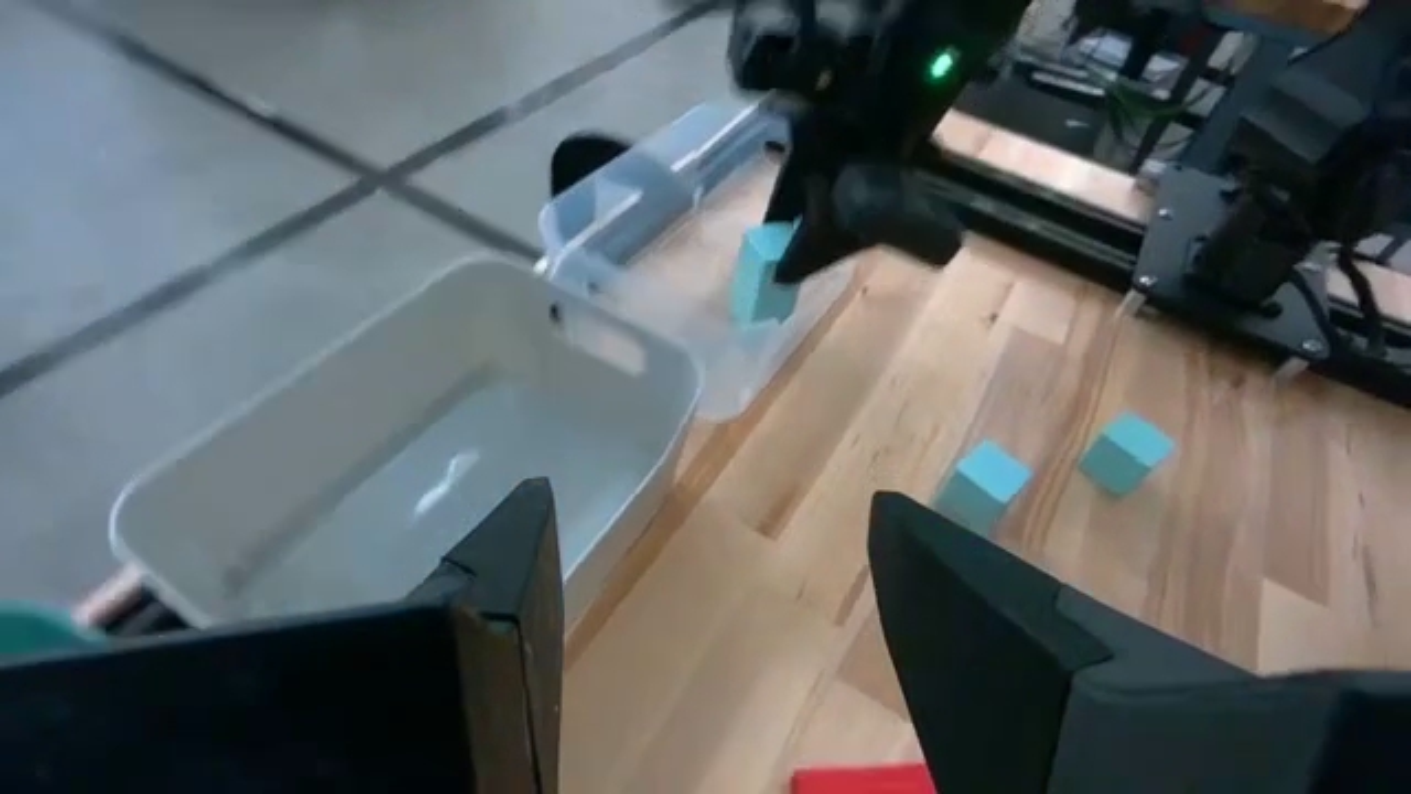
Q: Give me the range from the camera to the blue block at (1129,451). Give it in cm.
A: 37.4 cm
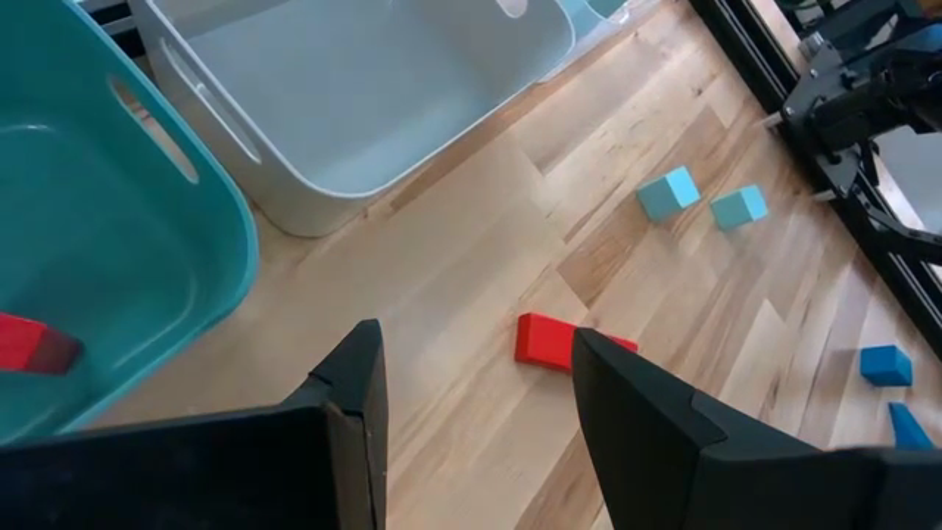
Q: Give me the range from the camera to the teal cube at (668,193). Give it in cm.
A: 36.6 cm
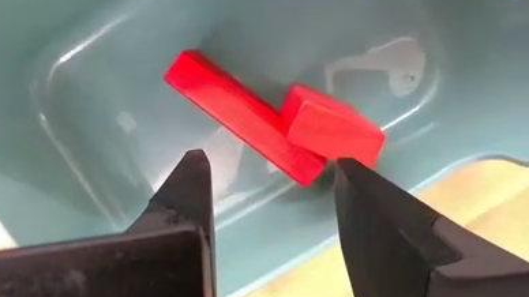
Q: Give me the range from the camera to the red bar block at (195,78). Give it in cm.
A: 17.8 cm
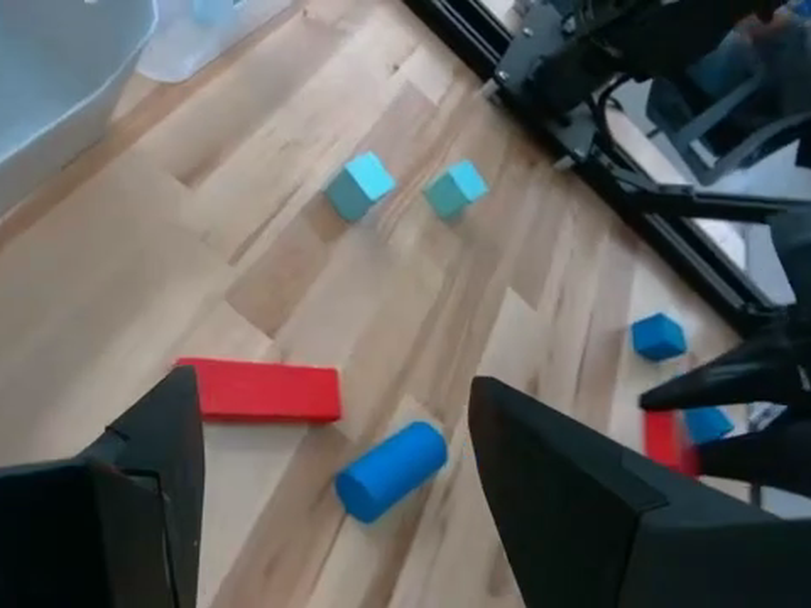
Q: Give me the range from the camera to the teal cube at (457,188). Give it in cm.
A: 40.5 cm
